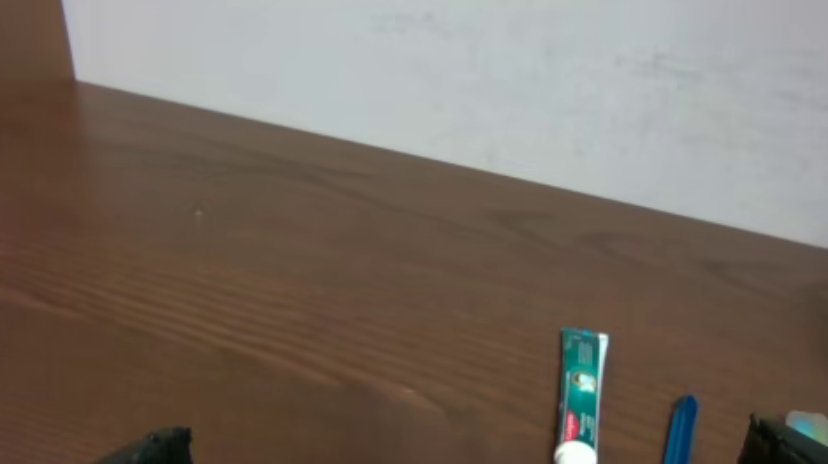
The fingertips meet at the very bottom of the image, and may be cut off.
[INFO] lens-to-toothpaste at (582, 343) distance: 14.7 in
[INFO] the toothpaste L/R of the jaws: right
